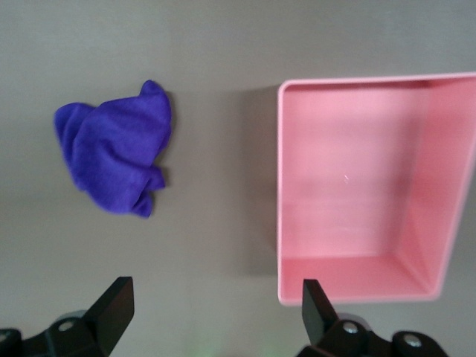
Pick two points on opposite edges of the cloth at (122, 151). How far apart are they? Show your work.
True size ≈ 18.6 cm
Edge pixels: (108, 101), (142, 216)
Size in the image = √((142 - 108)² + (216 - 101)²) = 120 px
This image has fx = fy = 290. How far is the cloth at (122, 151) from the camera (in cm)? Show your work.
Depth = focal length · true size / size in the image = 290 · 18.6 / 120 = 45.0 cm
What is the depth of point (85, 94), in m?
0.42
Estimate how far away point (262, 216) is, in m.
0.49
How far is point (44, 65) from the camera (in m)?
0.41
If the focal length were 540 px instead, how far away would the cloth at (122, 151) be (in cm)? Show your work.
Depth = focal length · true size / size in the image = 540 · 18.6 / 120 = 83.7 cm
